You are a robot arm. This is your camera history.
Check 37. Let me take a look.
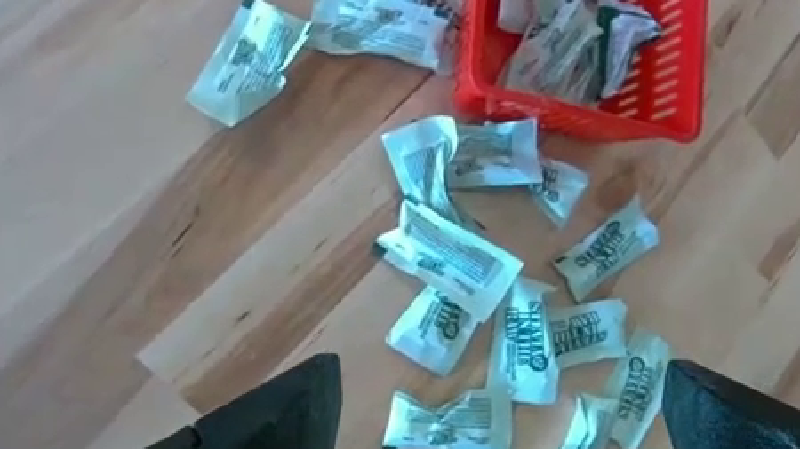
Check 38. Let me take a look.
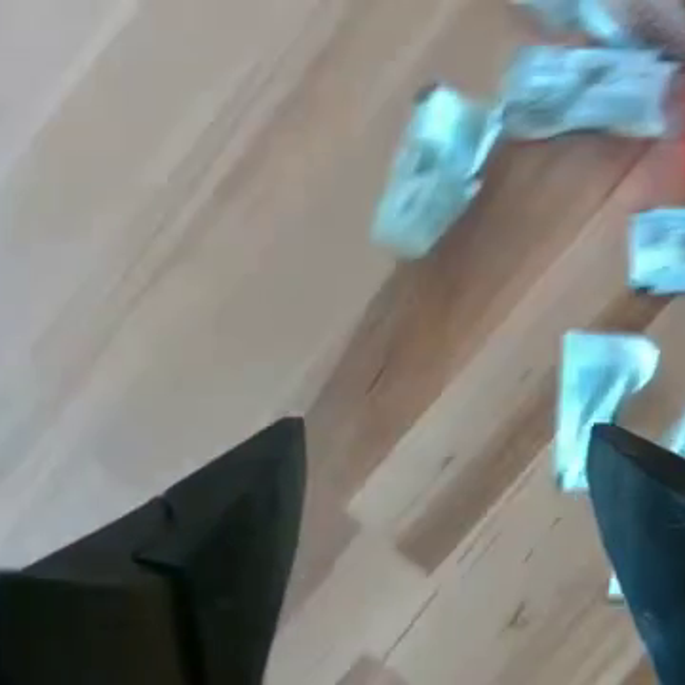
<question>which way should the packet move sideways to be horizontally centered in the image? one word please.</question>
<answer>left</answer>
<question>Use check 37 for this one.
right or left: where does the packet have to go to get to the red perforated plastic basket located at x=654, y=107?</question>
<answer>right</answer>
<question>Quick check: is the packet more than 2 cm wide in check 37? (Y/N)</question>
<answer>Y.</answer>
